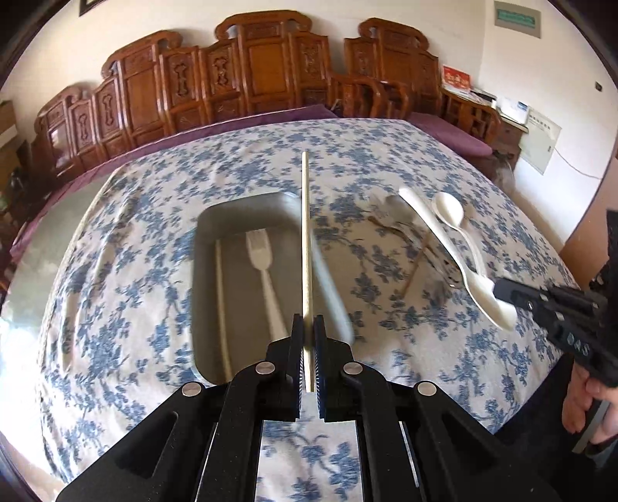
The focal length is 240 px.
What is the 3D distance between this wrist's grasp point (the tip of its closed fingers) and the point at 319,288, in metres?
0.12

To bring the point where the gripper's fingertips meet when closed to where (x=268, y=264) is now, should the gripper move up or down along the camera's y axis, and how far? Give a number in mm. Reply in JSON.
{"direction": "up", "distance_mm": 33}

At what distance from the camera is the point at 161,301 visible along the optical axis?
243mm

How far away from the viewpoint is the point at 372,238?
1.000 feet

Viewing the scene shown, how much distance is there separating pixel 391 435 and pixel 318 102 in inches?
56.34

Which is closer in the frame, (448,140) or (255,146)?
(255,146)

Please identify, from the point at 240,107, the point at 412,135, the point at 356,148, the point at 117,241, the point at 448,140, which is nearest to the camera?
the point at 117,241

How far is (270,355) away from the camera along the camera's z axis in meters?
0.09

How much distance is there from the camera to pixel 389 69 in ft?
3.40

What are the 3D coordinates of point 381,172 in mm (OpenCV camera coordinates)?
(141, -175, 421)

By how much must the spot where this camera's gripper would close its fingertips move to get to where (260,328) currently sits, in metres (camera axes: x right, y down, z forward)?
(-0.048, 0.030, 0.095)

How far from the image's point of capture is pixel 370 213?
0.34 metres

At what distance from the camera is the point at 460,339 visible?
0.21 meters

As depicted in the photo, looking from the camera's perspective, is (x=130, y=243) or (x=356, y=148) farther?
(x=356, y=148)

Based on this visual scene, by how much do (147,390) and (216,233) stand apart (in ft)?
0.68

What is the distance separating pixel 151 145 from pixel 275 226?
1150mm

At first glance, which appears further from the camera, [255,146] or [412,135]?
[412,135]

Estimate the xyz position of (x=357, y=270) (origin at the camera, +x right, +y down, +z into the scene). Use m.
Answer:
(0.056, 0.008, 0.272)

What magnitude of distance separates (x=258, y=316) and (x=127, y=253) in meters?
0.25

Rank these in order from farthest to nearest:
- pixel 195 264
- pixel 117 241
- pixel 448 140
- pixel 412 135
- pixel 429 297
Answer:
1. pixel 448 140
2. pixel 412 135
3. pixel 117 241
4. pixel 429 297
5. pixel 195 264

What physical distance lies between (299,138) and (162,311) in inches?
19.35

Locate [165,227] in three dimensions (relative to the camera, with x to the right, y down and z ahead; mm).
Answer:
(-229, -57, 327)

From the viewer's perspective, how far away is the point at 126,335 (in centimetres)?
21.1

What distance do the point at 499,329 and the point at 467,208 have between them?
24.2cm

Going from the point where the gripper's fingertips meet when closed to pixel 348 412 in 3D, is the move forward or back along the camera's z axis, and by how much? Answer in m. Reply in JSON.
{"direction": "back", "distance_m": 0.066}

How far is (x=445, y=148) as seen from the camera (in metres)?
0.55

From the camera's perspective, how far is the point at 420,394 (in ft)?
0.20
